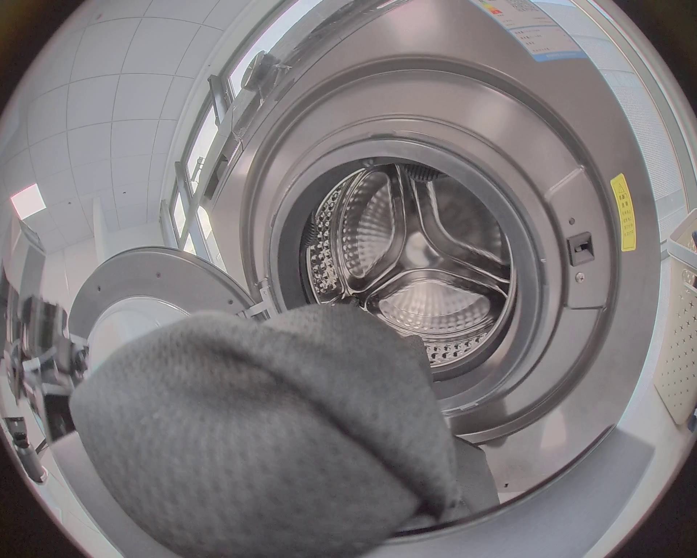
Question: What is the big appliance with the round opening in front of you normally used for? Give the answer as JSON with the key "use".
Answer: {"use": "washing clothes"}

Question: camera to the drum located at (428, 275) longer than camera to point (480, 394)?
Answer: yes

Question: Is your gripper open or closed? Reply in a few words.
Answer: Can't tell; it's not clearly visible.

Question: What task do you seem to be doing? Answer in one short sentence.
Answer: I seem to be loading or unloading a grey cloth item at a washing machine.

